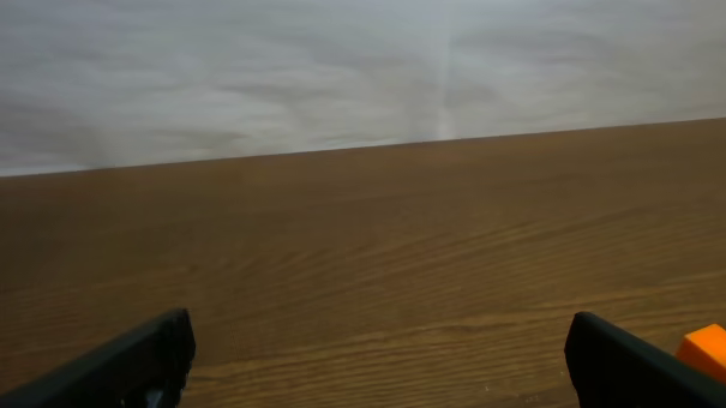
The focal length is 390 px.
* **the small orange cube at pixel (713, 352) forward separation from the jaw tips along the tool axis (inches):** 3.8
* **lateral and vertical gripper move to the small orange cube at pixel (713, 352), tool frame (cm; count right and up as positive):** +18.6, -10.4
